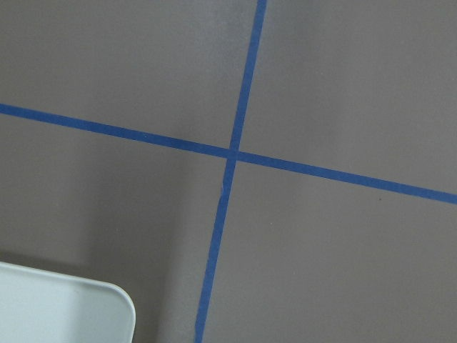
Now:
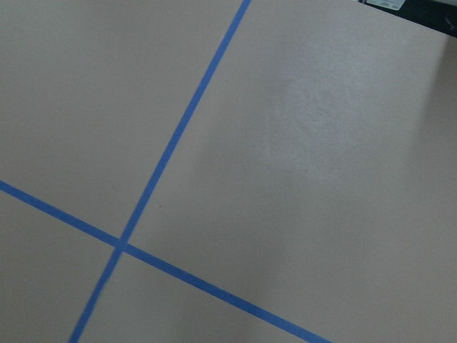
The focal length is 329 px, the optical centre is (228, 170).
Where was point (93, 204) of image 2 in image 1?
out of view
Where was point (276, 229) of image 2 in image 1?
[15, 26]
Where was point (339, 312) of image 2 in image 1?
[93, 92]
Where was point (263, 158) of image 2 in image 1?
out of view
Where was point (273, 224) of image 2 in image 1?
[11, 23]
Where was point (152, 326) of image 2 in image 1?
out of view
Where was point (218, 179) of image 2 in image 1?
out of view
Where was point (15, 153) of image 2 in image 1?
out of view
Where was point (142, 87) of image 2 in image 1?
out of view
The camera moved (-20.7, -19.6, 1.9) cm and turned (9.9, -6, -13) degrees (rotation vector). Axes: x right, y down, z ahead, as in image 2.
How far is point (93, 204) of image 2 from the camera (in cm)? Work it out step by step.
Match in image 1: out of view, so can't triangulate
Estimated depth ~ 38.2 cm
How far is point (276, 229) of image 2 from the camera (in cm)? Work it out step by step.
Match in image 1: (15, 26)
Lens distortion: small
Corrected for the turn = (15, 26) rotated by (-9.9, 6, 13) degrees = (99, 60)
Parallax in x = 99 - 276 = -177 px
Pixels from centre = 99 - 228 = -129 px
Depth = (focal length * move right - pixels from centre * move ahead) / parallax = (329 * (-20.7) - (-129) * 1.9) / (-177) = (-6810.3 - (-245.1)) / (-177) = -6565.2 / (-177) = 37.1 cm
